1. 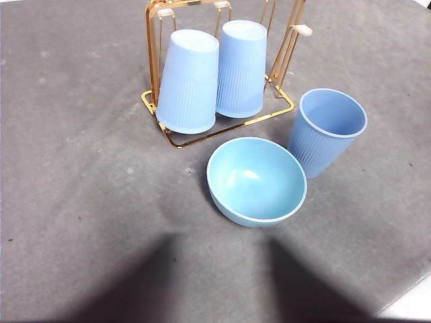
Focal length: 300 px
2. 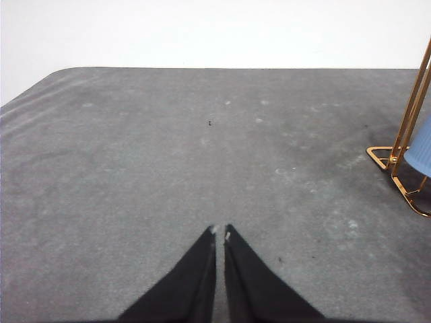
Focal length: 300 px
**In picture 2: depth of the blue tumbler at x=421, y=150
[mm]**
284 millimetres

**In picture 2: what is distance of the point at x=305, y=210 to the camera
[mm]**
307 millimetres

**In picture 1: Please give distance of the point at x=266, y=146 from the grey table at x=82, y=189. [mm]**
241 millimetres

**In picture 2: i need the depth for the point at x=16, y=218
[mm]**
296 millimetres

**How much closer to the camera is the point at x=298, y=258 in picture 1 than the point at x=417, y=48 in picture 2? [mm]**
584 millimetres

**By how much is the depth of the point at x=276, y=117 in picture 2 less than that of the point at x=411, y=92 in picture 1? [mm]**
122 millimetres

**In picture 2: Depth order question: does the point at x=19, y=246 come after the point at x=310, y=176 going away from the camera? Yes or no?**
no

